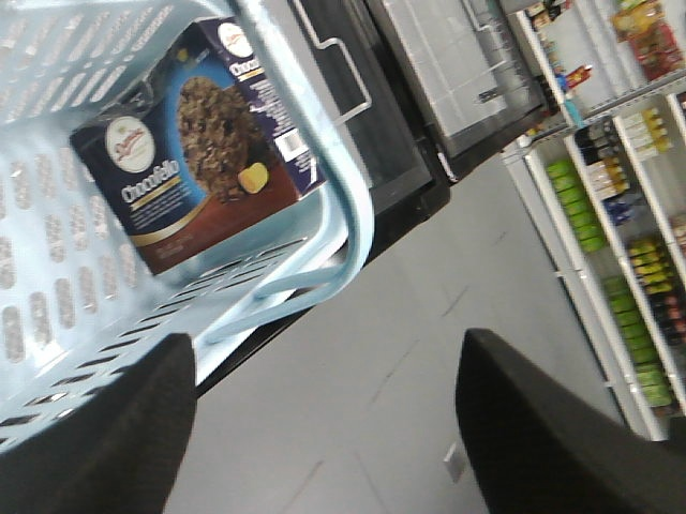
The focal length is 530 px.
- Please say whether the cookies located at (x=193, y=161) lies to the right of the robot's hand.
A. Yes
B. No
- B.
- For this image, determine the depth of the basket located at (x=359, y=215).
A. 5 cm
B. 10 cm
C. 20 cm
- C.
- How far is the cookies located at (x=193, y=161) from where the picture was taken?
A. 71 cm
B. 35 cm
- B.
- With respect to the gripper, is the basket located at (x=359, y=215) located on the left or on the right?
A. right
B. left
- A.
